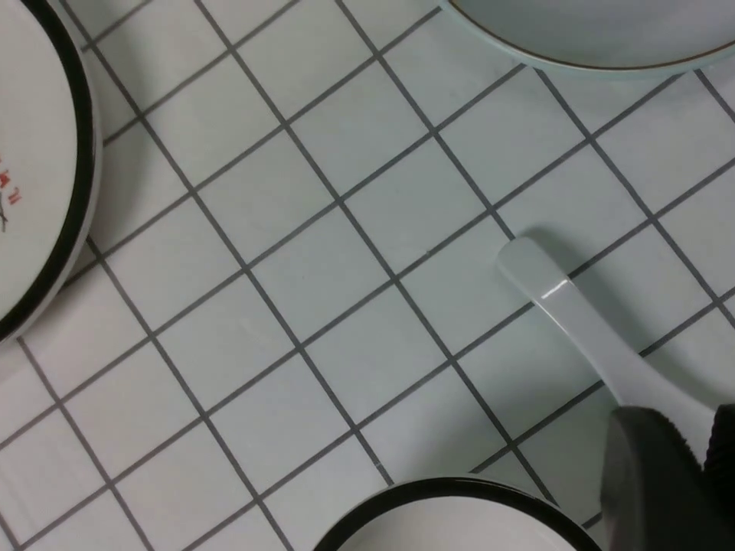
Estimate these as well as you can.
Question: Give me the depth of the spot at (89, 298). A rough figure will do.
Answer: 12 inches.

Question: How far from the camera would you say the spot at (331, 125) is? A rough figure will do.
Answer: 11 inches.

Question: The spot at (414, 156) is how far from the camera? A rough figure will do.
Answer: 11 inches.

Question: Distance of the spot at (628, 216) from the lens? A rough figure will do.
Answer: 10 inches.

Question: So how far away from us is the spot at (319, 282) in this picture? A rough figure will do.
Answer: 11 inches.

